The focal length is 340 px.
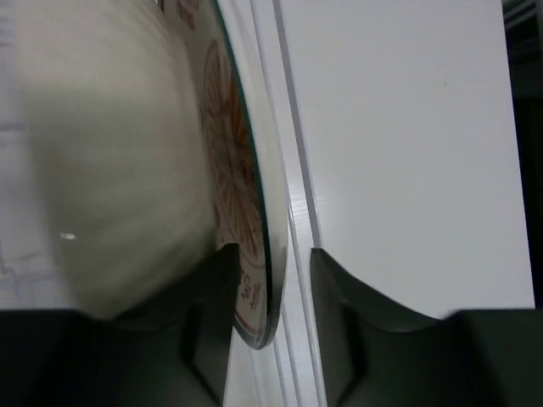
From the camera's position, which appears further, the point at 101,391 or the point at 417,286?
the point at 417,286

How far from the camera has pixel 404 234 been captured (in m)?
0.351

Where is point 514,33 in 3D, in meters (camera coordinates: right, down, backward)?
(0.425, -0.312, -0.592)

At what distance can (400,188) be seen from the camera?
352mm

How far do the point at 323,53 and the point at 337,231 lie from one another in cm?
17.5

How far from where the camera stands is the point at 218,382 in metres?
0.105

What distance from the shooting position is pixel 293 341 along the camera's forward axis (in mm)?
312

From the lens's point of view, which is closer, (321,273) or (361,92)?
(321,273)

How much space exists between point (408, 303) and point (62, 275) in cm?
32.2

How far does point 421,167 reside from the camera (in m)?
0.361

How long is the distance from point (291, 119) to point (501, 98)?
0.279 m

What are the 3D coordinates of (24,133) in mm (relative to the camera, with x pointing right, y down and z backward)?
(-191, -56, -248)

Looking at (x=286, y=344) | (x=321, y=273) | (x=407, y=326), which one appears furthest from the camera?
(x=286, y=344)

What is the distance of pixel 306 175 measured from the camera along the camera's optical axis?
0.318 meters

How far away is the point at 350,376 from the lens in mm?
72

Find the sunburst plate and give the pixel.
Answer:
(246, 170)

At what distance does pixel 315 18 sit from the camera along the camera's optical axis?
1.066ft

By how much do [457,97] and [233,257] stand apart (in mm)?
361
